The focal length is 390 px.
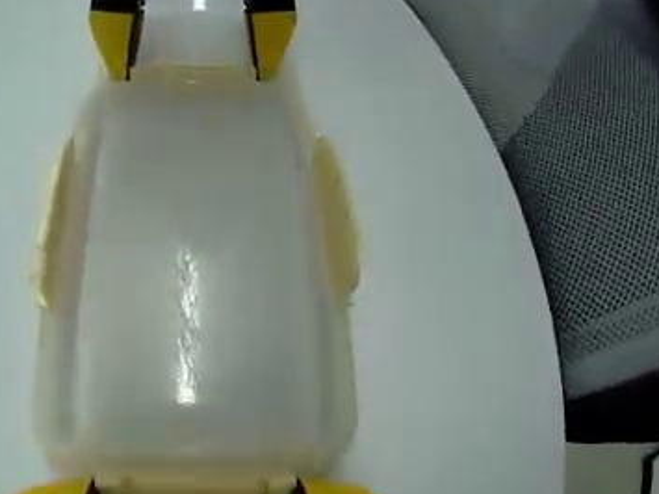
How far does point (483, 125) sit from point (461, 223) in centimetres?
9.4

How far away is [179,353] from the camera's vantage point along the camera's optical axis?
113 mm

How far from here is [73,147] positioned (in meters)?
0.15

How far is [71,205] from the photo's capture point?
13.0cm

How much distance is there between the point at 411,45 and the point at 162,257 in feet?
0.80

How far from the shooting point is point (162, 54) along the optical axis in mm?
193

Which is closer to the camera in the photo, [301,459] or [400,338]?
[301,459]

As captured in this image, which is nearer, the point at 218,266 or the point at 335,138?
the point at 218,266

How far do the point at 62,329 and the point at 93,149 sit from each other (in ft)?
0.29

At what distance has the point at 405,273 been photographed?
16.7 cm

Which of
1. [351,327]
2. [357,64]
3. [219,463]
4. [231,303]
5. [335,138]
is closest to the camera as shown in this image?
[219,463]

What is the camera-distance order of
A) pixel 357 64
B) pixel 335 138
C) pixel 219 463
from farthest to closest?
pixel 357 64
pixel 335 138
pixel 219 463

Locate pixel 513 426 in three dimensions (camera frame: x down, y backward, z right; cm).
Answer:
(7.4, -15.2, 8.9)

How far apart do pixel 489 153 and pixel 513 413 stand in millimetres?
148

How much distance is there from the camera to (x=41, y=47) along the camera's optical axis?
179mm

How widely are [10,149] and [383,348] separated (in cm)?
19.4

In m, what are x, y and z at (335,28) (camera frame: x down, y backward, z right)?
(-0.153, -0.249, 0.014)

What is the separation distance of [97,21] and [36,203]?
90mm

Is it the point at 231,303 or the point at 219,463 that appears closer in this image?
the point at 219,463

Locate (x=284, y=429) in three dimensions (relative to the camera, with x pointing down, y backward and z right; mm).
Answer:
(56, -112, -12)

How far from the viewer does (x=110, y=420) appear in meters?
0.10

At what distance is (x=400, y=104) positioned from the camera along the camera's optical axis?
0.728 ft

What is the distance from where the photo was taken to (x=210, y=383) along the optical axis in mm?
112
